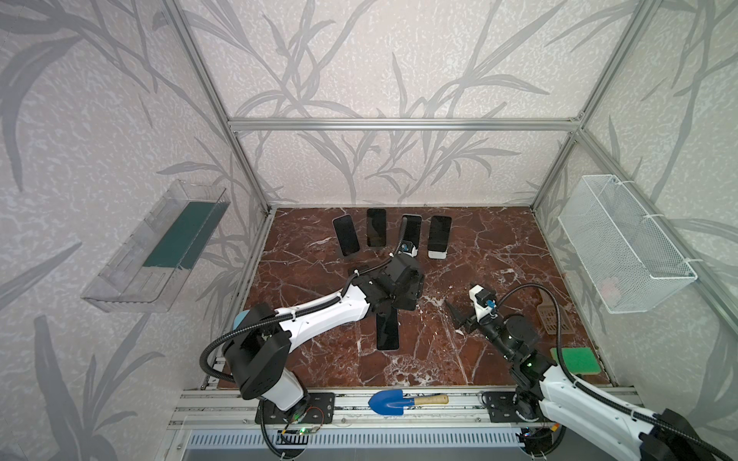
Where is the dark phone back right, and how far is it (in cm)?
(437, 243), 104.7 cm
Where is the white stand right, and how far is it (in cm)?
(432, 254), 107.5 cm
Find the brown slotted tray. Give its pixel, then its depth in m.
(565, 326), 0.899 m
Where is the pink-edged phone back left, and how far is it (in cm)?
(344, 225), 99.1 cm
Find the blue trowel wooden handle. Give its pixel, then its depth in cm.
(393, 403), 78.4 cm
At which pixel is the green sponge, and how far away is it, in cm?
(582, 358), 82.6 cm
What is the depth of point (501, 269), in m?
1.04
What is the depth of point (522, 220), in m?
1.21
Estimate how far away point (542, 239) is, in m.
1.15
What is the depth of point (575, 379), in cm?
56.6
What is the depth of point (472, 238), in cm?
114.1
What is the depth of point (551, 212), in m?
1.19
